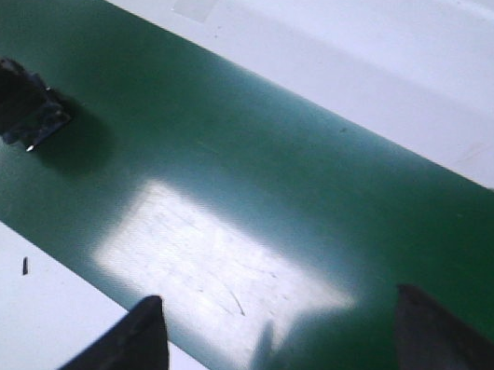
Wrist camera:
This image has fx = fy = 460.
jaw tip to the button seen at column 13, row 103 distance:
211 mm
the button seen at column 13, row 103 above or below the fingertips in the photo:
above
